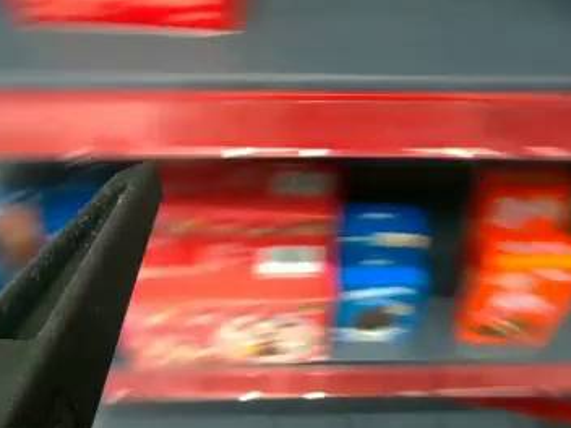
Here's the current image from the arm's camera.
(1) By what amount is the spot at pixel (378, 326) deeper than the spot at pixel (112, 64)?
[A] 0.467 m [B] 0.787 m [C] 0.277 m
Solution: C
(2) Work out how far the spot at pixel (537, 21) is from the camera's viewpoint.
[A] 0.366 m [B] 0.229 m [C] 0.144 m [D] 0.584 m
Solution: A
(3) Am I right that the spot at pixel (190, 381) is closer to the camera than the spot at pixel (493, 47), or not?
[A] No [B] Yes
Solution: A
(4) At what distance from the camera does the spot at pixel (467, 253) appear?
[A] 1.884 m [B] 3.216 m [C] 1.104 m [D] 0.647 m
Solution: D
(5) Give me the depth of the spot at pixel (164, 127).
[A] 0.617 m [B] 0.333 m [C] 0.097 m [D] 0.179 m
Solution: B
(6) Give me the direct distance from the spot at pixel (467, 253) to the spot at pixel (378, 326).
[A] 0.240 m [B] 0.394 m [C] 0.147 m [D] 0.090 m
Solution: C
